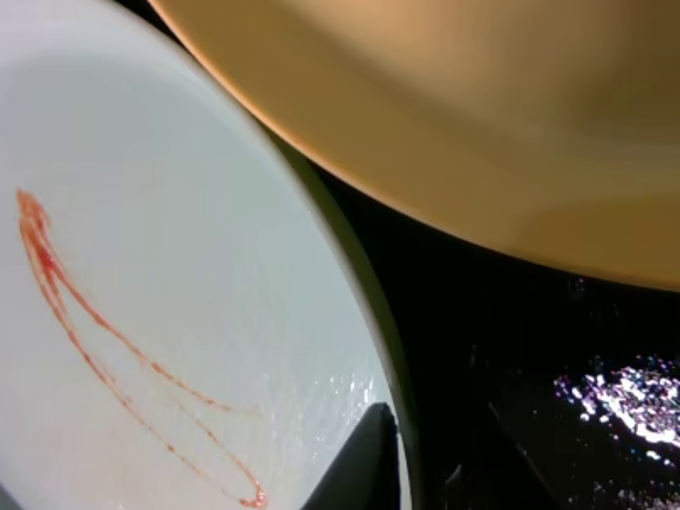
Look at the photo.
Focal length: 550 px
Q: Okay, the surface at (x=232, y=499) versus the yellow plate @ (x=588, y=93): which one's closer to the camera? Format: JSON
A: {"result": "yellow plate @ (x=588, y=93)"}
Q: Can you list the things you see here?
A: There's a white dish with reddish streaks, a yellow-orange dish, a shiny black surface with a bright glare, and a dark pointed shape at the bottom edge.
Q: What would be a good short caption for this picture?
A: Two dishes on a dark surface
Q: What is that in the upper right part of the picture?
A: It's a yellow-orange dish with a smooth, curved rim, only partly in view.
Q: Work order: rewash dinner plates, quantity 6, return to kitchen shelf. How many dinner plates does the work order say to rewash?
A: The work order says to rewash 6 dinner plates.
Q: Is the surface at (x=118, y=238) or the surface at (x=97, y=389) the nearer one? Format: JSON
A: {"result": "surface at (x=118, y=238)"}
